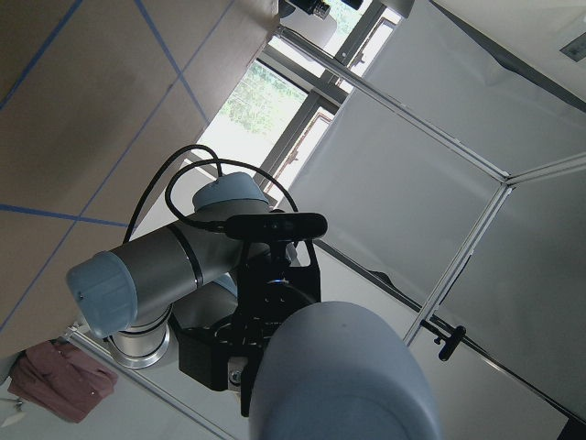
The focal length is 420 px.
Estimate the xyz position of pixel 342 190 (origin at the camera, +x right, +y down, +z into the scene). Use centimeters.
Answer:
(29.6, -18.8, 252.6)

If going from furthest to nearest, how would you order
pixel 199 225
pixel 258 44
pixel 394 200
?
pixel 394 200
pixel 258 44
pixel 199 225

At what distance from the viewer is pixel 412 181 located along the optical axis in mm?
2525

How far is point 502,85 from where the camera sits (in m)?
2.581

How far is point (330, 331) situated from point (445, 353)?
1284 mm

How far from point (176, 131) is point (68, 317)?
0.659m

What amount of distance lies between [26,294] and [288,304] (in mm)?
821

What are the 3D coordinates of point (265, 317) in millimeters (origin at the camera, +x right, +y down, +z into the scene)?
(-24, 86, 381)

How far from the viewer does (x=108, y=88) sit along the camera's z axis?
0.759 m

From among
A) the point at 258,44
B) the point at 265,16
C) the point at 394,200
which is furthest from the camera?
the point at 394,200

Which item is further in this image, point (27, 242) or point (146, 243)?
point (27, 242)

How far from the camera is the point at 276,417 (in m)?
0.217

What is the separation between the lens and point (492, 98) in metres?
2.581

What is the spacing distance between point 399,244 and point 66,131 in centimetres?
210.4

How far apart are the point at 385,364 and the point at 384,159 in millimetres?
2380

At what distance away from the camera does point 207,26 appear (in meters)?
0.953

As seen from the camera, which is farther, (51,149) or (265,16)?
(265,16)

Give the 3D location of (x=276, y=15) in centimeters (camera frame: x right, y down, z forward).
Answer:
(-5.2, -63.2, 129.9)

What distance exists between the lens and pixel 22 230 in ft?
2.582

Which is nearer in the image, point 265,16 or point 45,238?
point 45,238

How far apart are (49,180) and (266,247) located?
55.2 cm

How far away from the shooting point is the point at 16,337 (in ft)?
3.414

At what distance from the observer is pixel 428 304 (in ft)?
5.020
